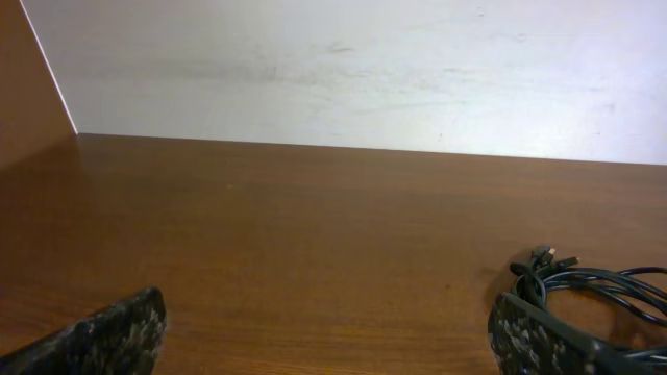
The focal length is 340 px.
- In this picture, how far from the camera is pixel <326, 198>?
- It's about 18.4 inches away.
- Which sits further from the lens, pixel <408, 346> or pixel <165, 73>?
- I think pixel <165, 73>.
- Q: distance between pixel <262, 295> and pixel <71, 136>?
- My estimate is 22.9 inches.
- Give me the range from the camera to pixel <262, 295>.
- Somewhere near 12.6 inches.
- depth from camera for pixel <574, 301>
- The depth is 12.5 inches.
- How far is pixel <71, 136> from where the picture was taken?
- 25.4 inches, roughly.
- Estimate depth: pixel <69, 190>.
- Around 18.8 inches.
